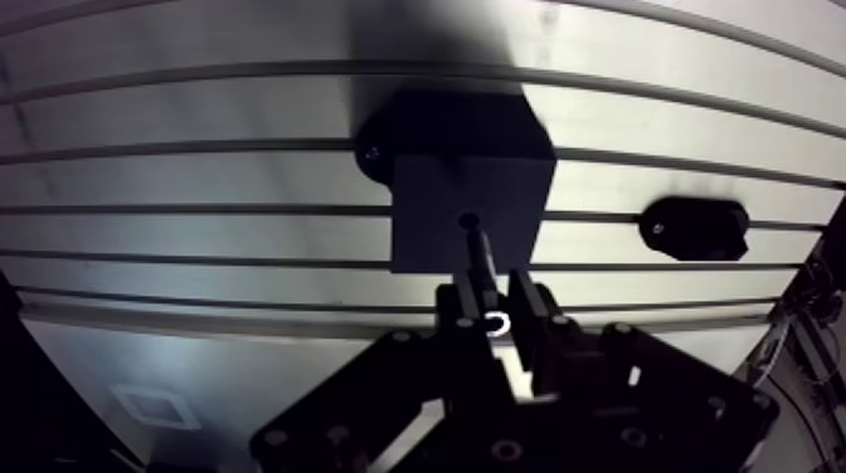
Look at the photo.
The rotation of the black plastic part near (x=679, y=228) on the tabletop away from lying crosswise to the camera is 1 degree.
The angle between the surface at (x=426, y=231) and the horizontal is 1 degree.
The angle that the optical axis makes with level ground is 48 degrees.
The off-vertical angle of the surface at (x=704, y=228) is 34 degrees.
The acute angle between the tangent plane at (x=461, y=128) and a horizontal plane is 90 degrees.
